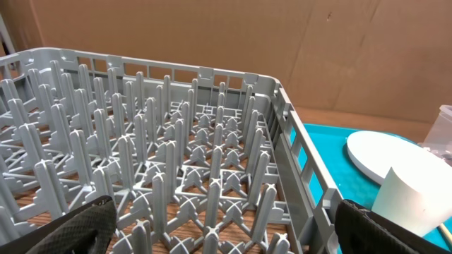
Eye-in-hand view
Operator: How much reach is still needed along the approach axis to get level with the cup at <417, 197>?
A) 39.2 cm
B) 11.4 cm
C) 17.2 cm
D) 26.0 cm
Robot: B
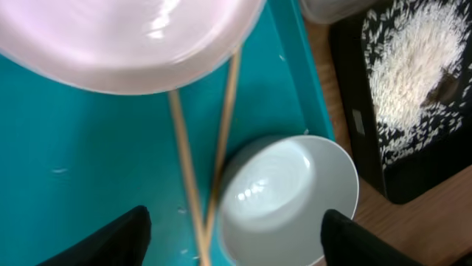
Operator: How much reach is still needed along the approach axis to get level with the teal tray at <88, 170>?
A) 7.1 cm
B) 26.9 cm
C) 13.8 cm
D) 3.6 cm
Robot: A
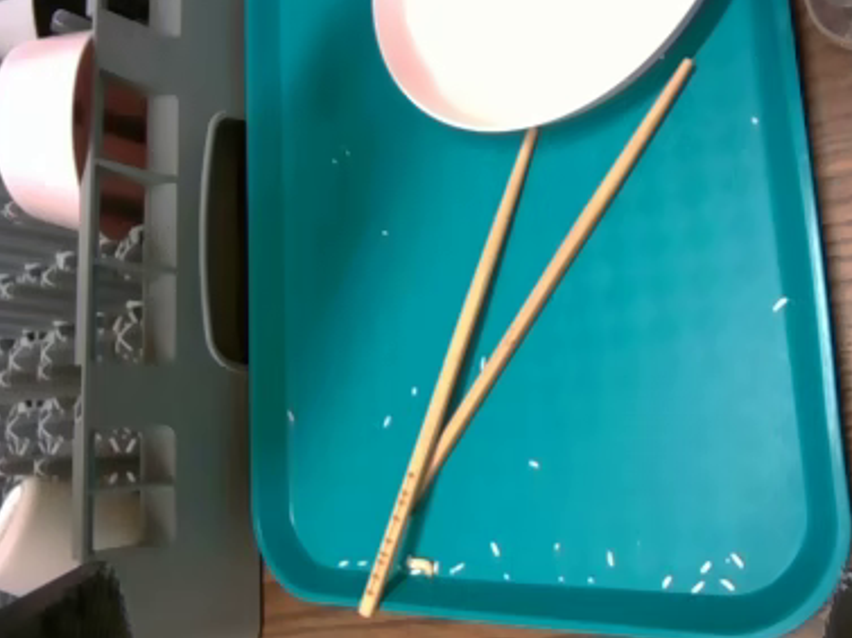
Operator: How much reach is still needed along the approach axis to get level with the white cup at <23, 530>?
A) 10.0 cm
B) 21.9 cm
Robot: B
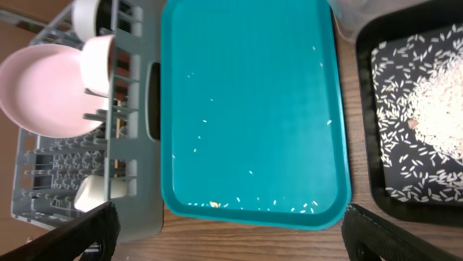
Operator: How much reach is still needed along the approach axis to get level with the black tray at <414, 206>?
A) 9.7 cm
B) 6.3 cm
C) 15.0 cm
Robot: A
